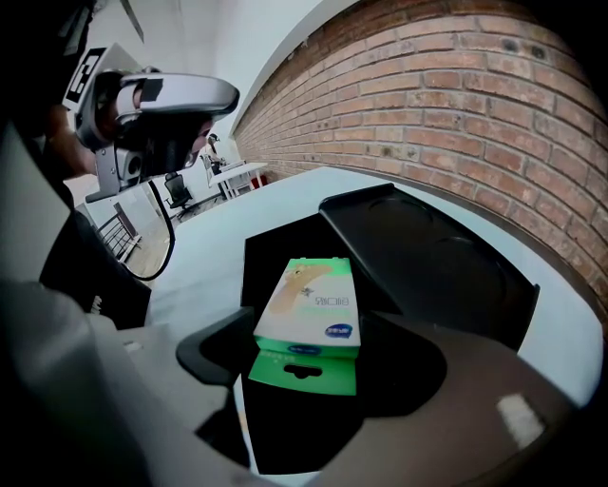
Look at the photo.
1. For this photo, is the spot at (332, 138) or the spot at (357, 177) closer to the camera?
spot at (357, 177)
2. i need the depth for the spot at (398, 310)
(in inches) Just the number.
3.3
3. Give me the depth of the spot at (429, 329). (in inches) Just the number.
1.7
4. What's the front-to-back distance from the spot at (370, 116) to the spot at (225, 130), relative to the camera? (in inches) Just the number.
83.5
